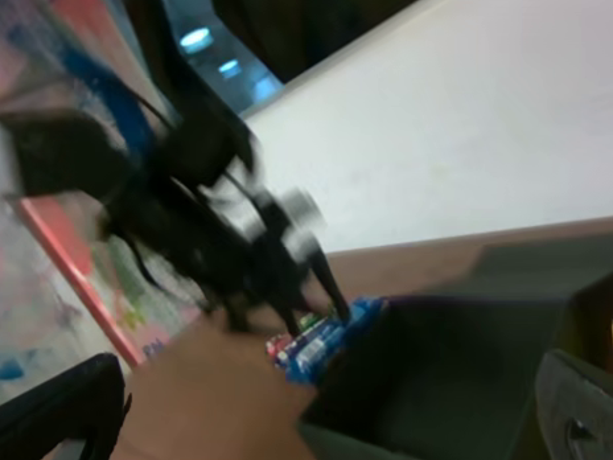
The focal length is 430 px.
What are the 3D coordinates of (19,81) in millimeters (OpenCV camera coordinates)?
(-721, -374, 1097)

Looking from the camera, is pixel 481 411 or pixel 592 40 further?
pixel 592 40

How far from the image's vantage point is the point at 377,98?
76.4 centimetres

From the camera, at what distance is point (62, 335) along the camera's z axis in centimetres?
113.6

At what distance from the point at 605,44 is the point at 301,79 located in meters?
0.540

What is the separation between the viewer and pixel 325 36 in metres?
0.863

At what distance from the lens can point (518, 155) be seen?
2.085ft

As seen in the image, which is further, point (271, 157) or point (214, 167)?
point (271, 157)

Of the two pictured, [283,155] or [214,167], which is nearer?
[214,167]

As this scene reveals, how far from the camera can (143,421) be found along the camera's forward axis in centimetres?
72.1

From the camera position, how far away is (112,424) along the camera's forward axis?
95mm

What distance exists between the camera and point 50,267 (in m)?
1.127

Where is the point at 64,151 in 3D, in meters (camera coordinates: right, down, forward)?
(-0.164, -0.053, 0.296)

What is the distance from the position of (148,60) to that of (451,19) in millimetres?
888

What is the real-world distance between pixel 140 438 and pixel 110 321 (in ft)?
1.977

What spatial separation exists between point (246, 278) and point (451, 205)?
1.730 ft

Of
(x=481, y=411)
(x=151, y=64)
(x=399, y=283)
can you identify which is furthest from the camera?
(x=151, y=64)

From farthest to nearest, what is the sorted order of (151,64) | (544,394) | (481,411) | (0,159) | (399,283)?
(151,64)
(399,283)
(481,411)
(0,159)
(544,394)

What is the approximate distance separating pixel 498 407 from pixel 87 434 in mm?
388

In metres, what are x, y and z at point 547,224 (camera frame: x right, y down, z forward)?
(0.377, -0.009, 0.652)

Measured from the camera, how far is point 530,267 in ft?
1.806

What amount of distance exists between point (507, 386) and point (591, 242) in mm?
258

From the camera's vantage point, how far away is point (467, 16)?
1.948 feet
